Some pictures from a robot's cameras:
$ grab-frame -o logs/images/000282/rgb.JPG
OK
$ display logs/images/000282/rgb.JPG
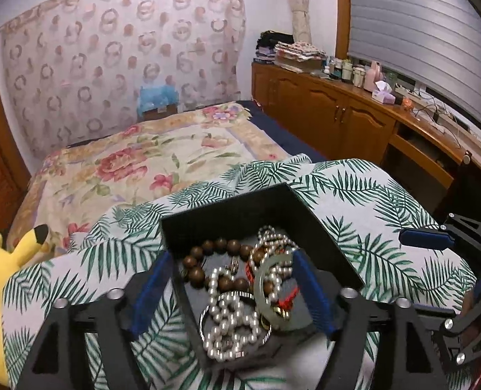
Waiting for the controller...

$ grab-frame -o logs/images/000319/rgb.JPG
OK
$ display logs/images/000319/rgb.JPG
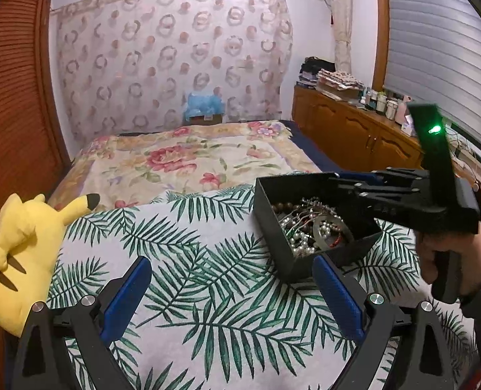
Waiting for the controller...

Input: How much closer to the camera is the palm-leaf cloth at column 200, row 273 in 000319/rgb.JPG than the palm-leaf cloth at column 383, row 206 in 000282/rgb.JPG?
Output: 0.04 m
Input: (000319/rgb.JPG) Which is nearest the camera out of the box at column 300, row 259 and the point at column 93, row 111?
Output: the box at column 300, row 259
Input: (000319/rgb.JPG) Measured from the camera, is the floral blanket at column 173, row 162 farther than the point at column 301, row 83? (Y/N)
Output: N
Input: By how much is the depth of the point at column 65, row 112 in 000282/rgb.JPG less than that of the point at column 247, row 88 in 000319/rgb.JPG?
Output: 0.66 m
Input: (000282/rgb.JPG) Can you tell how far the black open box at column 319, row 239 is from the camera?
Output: 0.17 m
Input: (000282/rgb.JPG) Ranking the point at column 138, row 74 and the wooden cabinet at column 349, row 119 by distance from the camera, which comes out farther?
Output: the point at column 138, row 74
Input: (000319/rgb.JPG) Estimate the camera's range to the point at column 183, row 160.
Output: 0.99 m
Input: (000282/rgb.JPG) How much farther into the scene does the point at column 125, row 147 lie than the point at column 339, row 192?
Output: 0.66 m
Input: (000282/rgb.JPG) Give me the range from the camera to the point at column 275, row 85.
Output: 1.67 m
